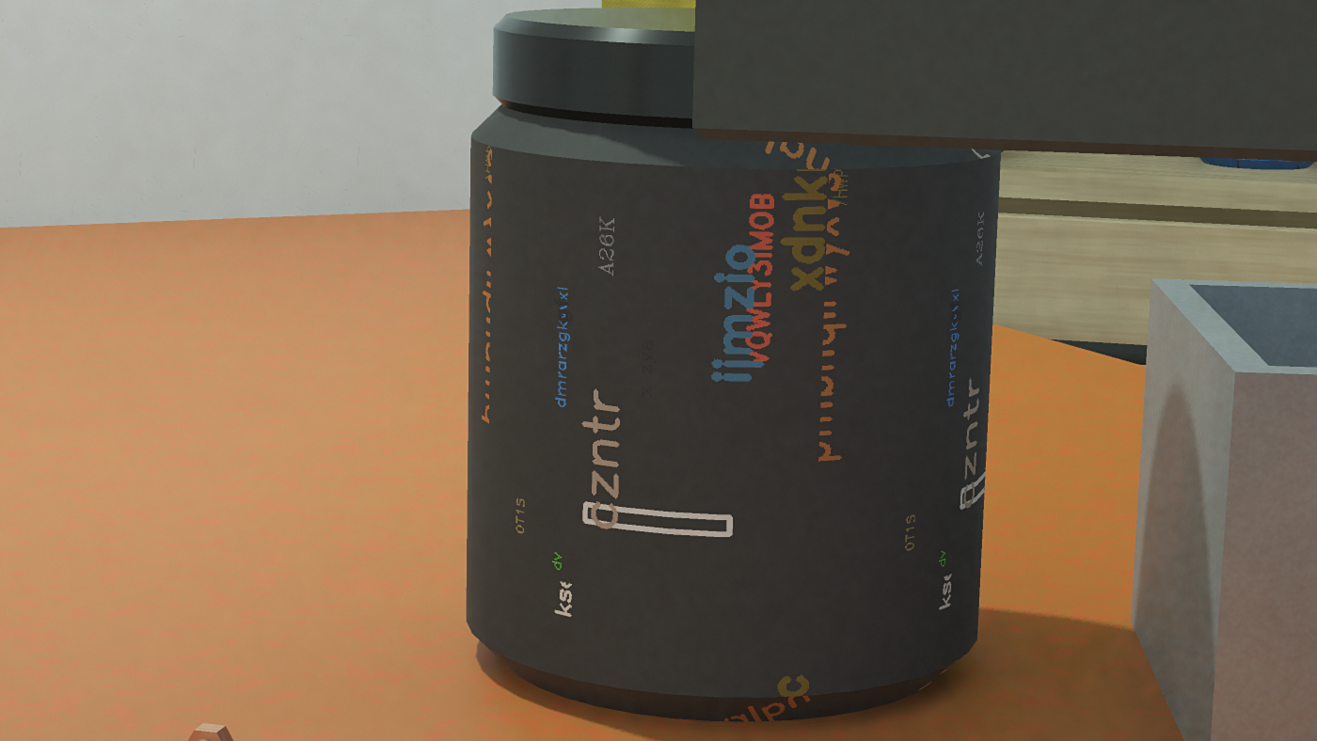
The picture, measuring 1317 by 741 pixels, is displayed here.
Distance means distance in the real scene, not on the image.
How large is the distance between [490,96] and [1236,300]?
24.15 inches

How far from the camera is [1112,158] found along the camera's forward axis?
5.224ft

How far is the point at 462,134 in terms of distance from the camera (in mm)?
1030

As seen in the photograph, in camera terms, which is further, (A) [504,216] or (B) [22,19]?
(B) [22,19]

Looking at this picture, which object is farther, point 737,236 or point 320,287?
point 320,287

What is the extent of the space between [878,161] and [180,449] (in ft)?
0.83

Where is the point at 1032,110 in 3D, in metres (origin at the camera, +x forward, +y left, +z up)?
(0.208, -0.030, 0.021)

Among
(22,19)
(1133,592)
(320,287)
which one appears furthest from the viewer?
(22,19)

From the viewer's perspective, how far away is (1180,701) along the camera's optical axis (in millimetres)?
409

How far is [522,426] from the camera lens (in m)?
0.41

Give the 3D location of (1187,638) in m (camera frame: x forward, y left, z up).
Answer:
(0.404, -0.084, -0.042)

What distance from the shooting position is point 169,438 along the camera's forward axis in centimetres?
60.3

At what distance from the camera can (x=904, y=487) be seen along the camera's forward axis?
1.326 feet

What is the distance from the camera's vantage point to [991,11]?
0.678 feet

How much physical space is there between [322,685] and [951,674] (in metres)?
0.11

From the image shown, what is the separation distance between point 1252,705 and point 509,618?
11.9 cm

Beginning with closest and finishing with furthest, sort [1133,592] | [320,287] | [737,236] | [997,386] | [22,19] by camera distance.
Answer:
1. [737,236]
2. [1133,592]
3. [997,386]
4. [320,287]
5. [22,19]

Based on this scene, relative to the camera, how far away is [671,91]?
1.274ft

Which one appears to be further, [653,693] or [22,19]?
[22,19]

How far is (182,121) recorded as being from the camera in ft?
3.20

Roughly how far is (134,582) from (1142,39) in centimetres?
31.4

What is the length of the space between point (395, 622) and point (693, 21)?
0.401 ft

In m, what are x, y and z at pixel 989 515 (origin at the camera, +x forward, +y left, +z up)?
(0.547, -0.071, -0.031)
